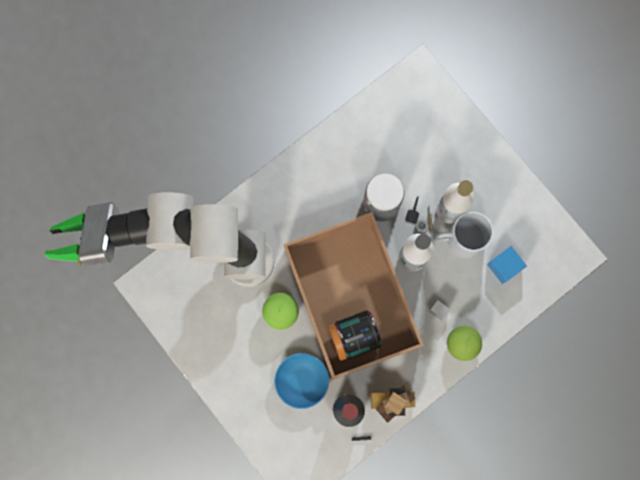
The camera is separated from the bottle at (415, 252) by 184 cm.
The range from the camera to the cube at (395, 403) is 184 cm.
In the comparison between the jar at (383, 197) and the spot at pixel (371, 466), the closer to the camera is the jar at (383, 197).
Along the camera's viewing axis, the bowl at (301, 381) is 197 cm out.
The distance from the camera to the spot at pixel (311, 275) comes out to 200 cm.
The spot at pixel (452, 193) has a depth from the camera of 186 cm.
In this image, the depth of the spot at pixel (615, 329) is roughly 285 cm.
